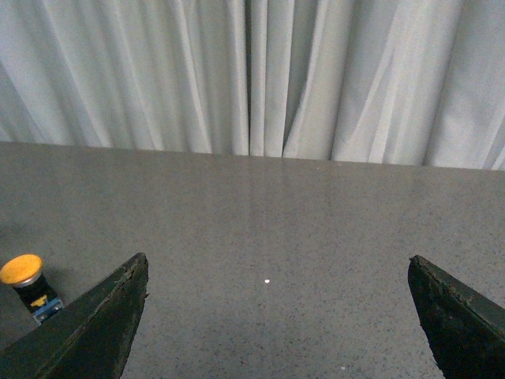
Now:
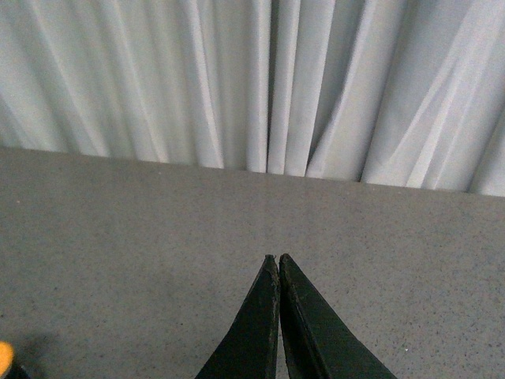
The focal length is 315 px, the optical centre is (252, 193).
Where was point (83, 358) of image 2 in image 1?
[93, 283]
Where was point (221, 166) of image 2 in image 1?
[209, 151]
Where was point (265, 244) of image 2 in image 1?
[244, 206]
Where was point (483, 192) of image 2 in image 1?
[434, 164]
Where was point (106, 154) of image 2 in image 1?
[109, 145]
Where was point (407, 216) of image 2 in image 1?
[366, 183]
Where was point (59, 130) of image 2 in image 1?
[67, 125]
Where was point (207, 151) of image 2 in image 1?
[197, 138]
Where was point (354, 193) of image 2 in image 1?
[323, 168]
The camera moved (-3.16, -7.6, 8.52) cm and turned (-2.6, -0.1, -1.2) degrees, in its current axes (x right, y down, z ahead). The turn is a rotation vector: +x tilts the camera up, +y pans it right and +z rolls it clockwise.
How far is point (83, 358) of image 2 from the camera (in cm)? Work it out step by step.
In image 1: (93, 283)
Lens distortion: small
With the camera's turn undone = (93, 283) rotated by (2.6, 0.1, 1.2) degrees = (94, 264)
Disparity in y = 264 - 358 = -94 px
Pixels from centre = 264 - 193 = 71 px
Depth = (focal length * move down - pixels from centre * move ahead) / disparity = (315 * (-7.6) - 71 * 8.52) / (-94) = (-2394 - 604.92) / (-94) = -2998.92 / (-94) = 31.9 cm
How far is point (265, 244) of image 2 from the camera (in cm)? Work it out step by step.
In image 1: (244, 206)
Lens distortion: small
With the camera's turn undone = (244, 206) rotated by (2.6, 0.1, 1.2) degrees = (244, 192)
Disparity in y = 192 - 244 = -52 px
Pixels from centre = 192 - 193 = -1 px
Depth = (focal length * move down - pixels from centre * move ahead) / disparity = (315 * (-7.6) - (-1) * 8.52) / (-52) = (-2394 - (-8.52)) / (-52) = -2385.48 / (-52) = 45.9 cm
